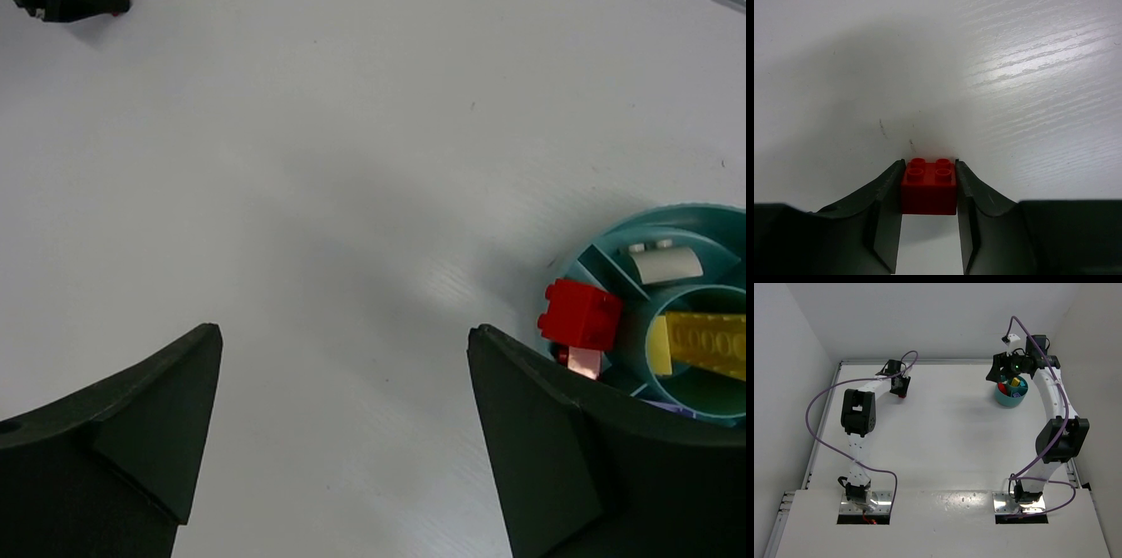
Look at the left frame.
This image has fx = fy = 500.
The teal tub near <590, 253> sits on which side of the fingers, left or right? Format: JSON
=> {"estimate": "right"}
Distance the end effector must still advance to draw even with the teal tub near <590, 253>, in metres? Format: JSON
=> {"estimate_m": 0.100}
